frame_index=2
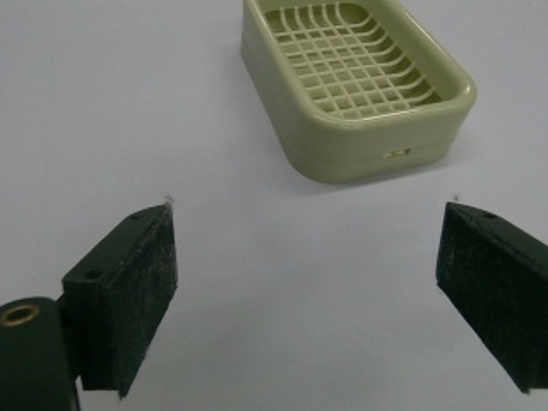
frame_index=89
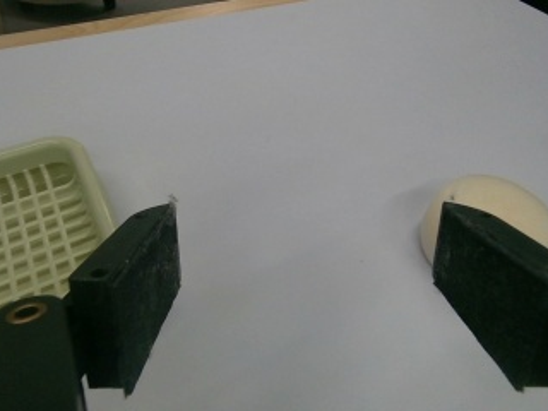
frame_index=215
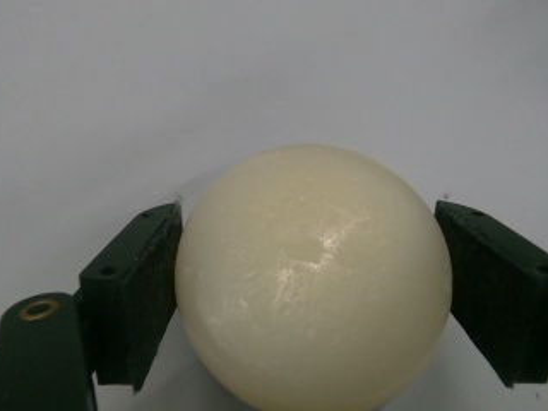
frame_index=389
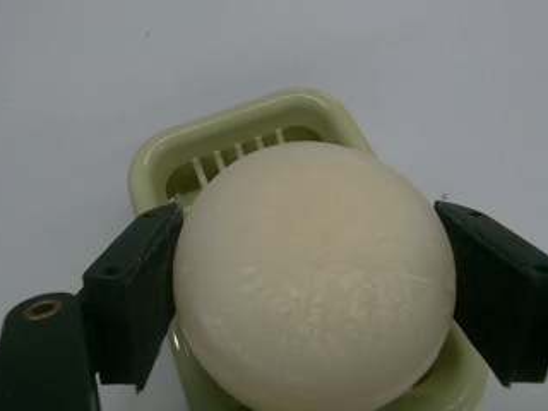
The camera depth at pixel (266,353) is 6.9 centimeters.
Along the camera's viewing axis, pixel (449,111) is 17.6 centimeters out.
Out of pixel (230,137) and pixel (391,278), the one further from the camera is pixel (230,137).
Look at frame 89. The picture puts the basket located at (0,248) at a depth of 18.1 centimeters.
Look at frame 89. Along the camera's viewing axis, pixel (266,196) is 23.6 centimeters out.
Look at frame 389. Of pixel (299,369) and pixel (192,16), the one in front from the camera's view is pixel (299,369).
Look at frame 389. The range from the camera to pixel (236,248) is 7.7 centimeters.
